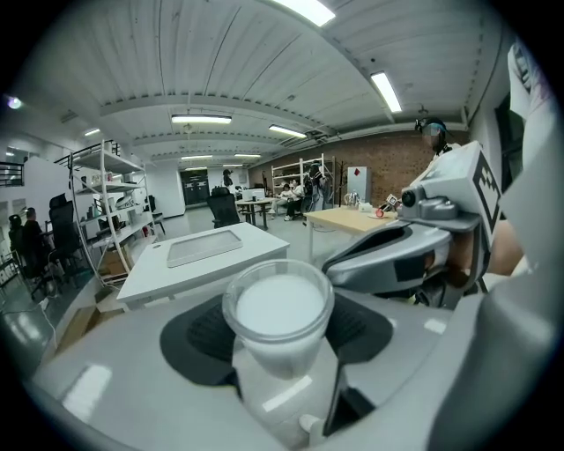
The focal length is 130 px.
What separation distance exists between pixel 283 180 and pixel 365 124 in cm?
339.2

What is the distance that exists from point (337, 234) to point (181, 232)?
149.26 inches

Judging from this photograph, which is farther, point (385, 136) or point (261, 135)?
point (261, 135)

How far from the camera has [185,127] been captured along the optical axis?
1834 mm

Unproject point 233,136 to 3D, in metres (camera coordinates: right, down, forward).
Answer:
(-1.447, -2.622, 3.339)

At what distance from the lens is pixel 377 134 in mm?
2479

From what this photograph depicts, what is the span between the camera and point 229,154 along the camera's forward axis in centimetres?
481.0

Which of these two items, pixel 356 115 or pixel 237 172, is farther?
pixel 237 172

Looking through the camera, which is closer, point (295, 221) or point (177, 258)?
point (177, 258)

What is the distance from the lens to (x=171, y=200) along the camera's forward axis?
4726mm

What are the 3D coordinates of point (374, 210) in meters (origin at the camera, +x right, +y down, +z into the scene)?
(0.959, -0.149, 1.214)

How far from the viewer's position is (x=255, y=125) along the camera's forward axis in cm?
297.7

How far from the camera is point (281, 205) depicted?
397.8 centimetres

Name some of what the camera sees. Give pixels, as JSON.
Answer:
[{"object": "cup", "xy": [277, 308]}]

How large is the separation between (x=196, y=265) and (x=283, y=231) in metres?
2.37

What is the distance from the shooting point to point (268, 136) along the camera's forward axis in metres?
3.81

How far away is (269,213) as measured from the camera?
4.13 meters

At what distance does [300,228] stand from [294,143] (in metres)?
2.91
